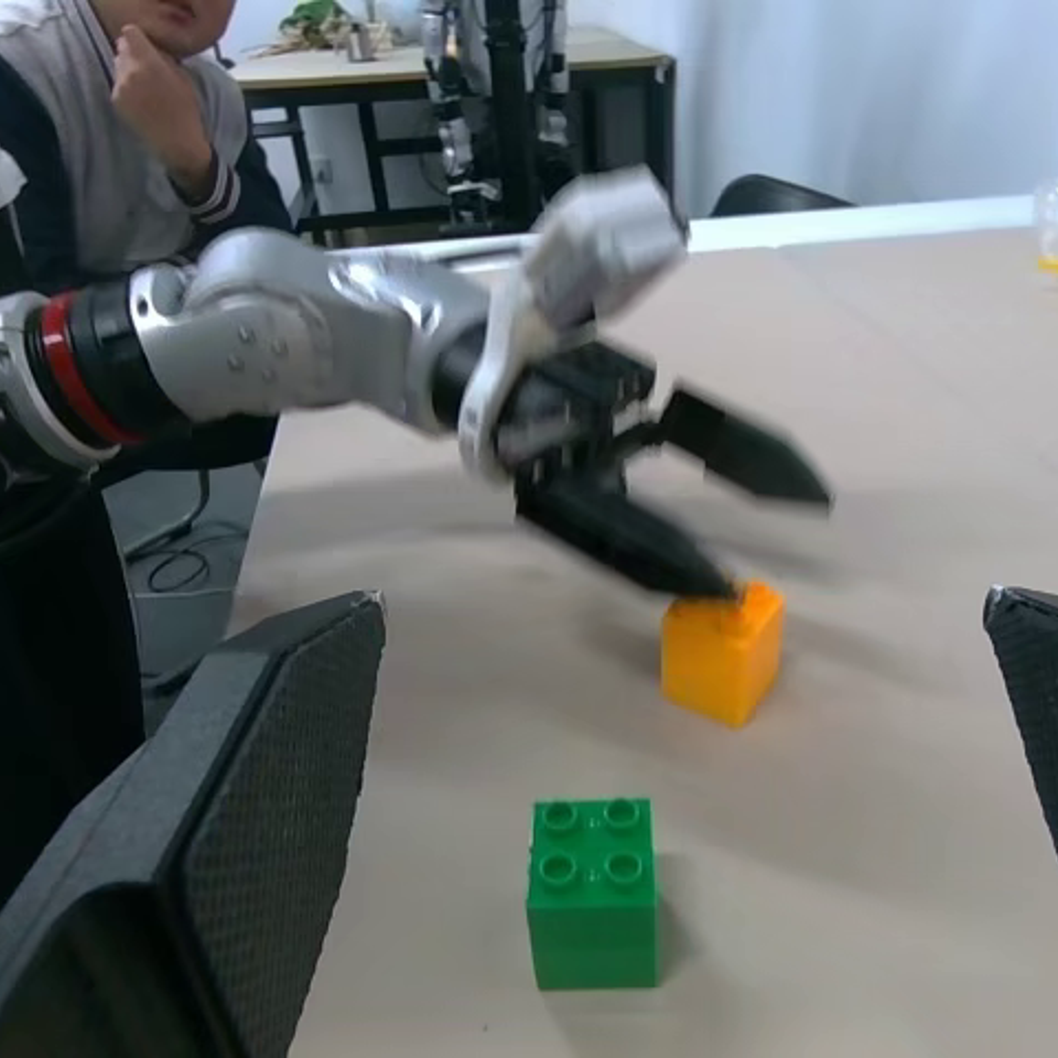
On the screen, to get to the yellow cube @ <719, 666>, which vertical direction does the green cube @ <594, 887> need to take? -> Up
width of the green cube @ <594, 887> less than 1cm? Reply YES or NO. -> NO
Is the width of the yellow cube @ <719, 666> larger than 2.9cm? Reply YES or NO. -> YES
